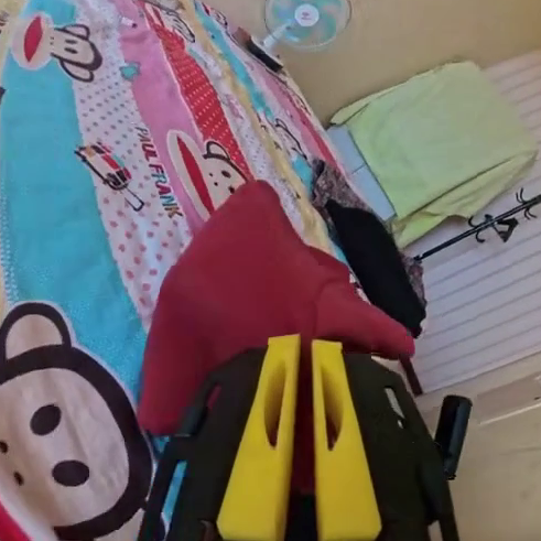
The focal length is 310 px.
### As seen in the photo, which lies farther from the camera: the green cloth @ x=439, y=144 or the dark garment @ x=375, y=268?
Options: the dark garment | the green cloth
the green cloth

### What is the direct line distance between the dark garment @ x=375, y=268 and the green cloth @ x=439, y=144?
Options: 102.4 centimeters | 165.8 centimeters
165.8 centimeters

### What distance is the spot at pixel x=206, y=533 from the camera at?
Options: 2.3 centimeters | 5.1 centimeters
5.1 centimeters

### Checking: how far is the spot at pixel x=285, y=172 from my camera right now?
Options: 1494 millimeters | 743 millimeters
743 millimeters

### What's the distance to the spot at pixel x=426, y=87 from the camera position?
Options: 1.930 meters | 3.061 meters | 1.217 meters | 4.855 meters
1.930 meters

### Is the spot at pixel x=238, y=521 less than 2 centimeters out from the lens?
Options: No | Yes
No

